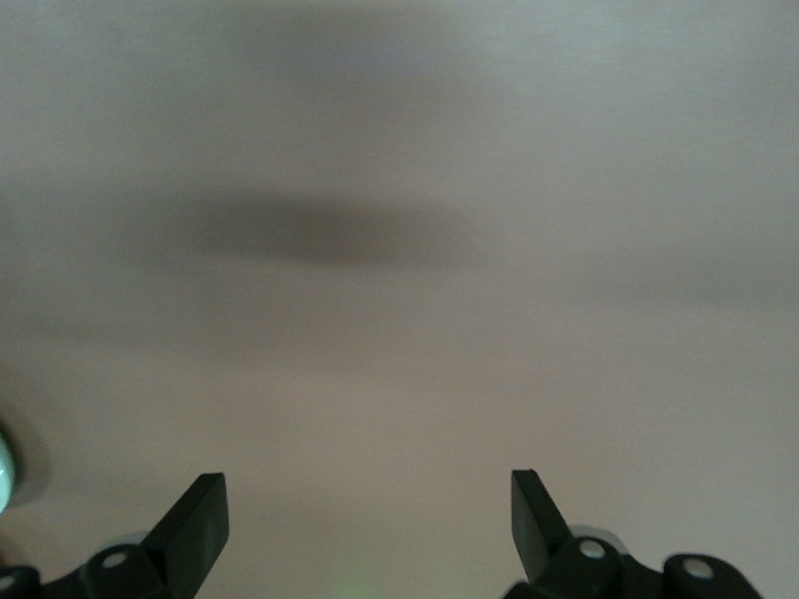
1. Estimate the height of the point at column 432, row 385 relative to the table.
about 0.0cm
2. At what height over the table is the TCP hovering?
about 17.9cm
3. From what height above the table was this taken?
about 29.0cm
